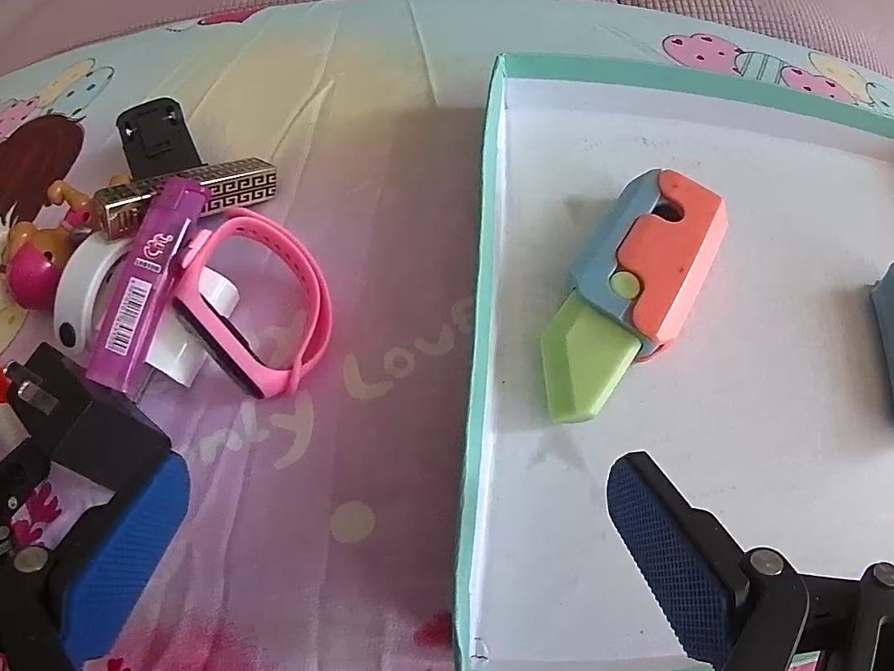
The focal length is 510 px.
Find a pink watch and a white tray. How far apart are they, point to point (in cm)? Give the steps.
Pink watch: pixel (218, 335), depth ≈ 15.5 cm
White tray: pixel (764, 413), depth ≈ 13.7 cm
Offset across the image ≈ 18.7 cm
Depth offset = 15.5 - 13.7 = 1.8 cm
Total distance = sqrt(offset across the image^2 + depth offset^2) = sqrt(18.7^2 + 1.8^2) = 18.8 cm
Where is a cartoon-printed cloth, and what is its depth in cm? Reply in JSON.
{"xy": [286, 646], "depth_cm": 13.1}
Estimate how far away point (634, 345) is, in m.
0.144
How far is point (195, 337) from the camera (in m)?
0.171
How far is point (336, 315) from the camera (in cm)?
18.6
